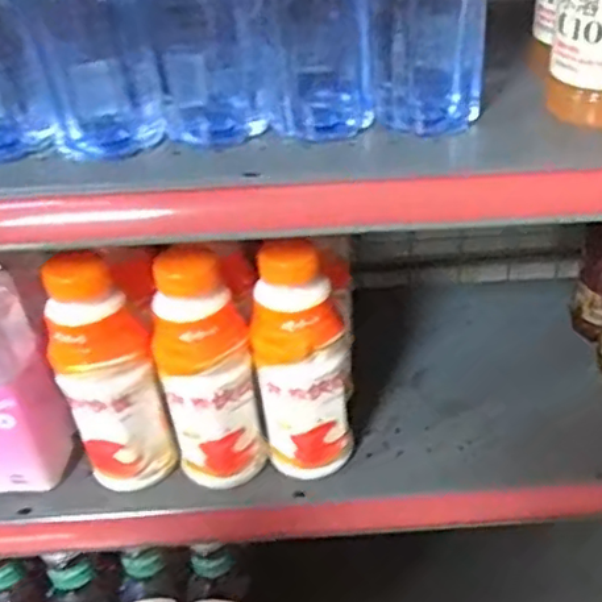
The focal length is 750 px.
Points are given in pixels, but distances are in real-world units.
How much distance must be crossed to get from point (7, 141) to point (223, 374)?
19.8 cm

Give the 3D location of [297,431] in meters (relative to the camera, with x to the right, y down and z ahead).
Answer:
(-0.002, 0.098, 0.567)

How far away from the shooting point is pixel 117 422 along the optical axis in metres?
0.559

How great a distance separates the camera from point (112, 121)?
471mm

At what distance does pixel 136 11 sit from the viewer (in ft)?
1.426

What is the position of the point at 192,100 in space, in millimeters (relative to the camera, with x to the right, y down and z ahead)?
(-64, -120, 465)

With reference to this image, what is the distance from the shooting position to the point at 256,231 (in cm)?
41.6

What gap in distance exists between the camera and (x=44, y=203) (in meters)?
0.415

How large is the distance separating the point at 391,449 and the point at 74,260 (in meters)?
0.288

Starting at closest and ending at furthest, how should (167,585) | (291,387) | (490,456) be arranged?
(291,387)
(490,456)
(167,585)

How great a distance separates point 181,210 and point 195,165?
0.126 ft

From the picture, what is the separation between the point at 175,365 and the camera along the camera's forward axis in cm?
52.5

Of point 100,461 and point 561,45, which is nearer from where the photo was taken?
point 561,45

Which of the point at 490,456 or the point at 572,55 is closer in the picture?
the point at 572,55

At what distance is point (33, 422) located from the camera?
0.600 meters

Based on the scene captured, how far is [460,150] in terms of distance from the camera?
1.454 feet

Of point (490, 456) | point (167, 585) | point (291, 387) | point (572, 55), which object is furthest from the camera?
point (167, 585)

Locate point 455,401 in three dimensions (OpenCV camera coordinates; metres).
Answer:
(0.137, 0.089, 0.656)

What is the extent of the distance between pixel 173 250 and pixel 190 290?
2.8 centimetres

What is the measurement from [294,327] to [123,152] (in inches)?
6.10

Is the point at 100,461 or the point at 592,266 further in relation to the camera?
the point at 592,266

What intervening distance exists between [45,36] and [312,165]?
169mm

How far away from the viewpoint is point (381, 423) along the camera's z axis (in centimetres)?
63.4
